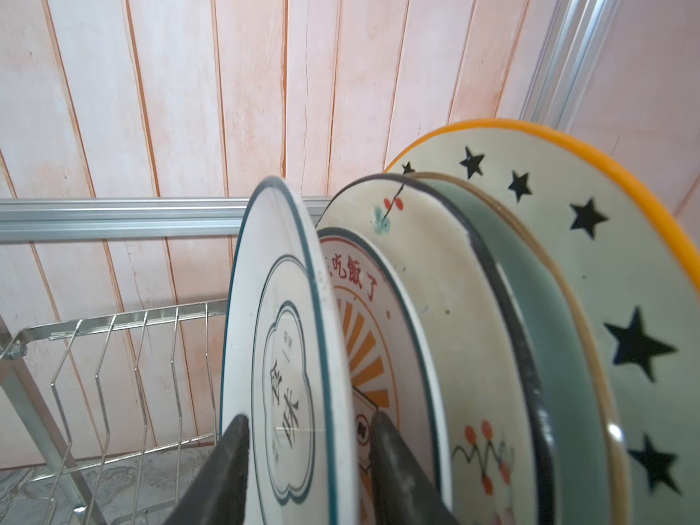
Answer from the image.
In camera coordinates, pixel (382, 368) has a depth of 130 millimetres.
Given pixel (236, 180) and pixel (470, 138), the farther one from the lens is pixel (236, 180).
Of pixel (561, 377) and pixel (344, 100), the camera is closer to pixel (561, 377).
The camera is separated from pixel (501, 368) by 92 millimetres.
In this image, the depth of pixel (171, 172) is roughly 308 millimetres.
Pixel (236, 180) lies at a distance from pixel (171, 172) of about 68 millimetres.
